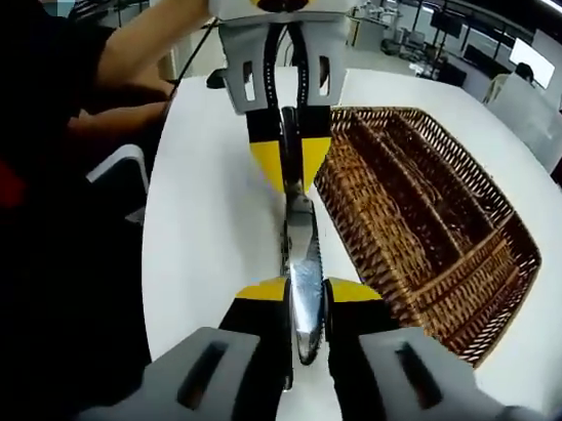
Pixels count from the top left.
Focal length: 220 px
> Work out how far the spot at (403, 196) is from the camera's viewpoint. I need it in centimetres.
22.5cm
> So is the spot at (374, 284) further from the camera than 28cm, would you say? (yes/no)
No
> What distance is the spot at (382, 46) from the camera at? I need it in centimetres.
340.6cm
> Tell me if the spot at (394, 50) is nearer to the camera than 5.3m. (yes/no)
Yes
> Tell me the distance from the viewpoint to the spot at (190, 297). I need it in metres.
0.173m
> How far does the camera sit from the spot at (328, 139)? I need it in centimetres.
14.3cm
